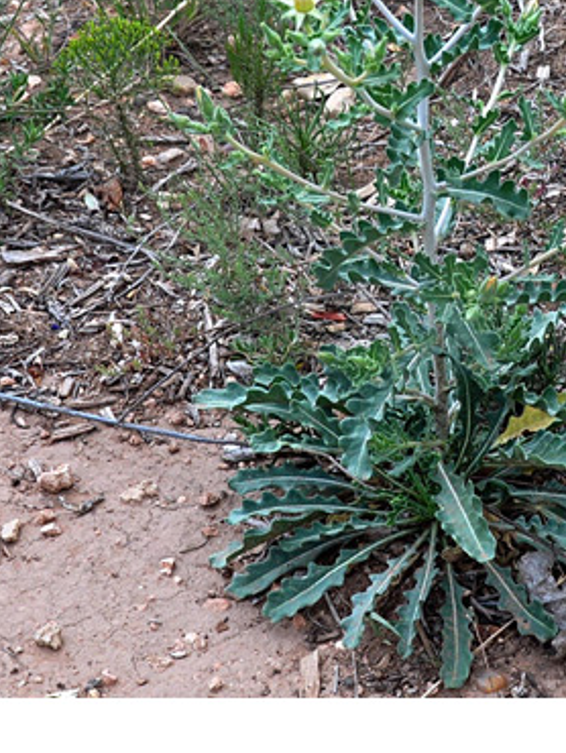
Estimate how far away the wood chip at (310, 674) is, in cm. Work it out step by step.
Edges: (309, 652), (310, 698)
True span ≈ 8.6 cm
Span in pixels = √((310 - 309)² + (698 - 652)²) = 46 px
Focal length ≈ 1360 px
Distance = focal length × true span / span in pixels = 1360 × 8.6 / 46 = 254.3 cm
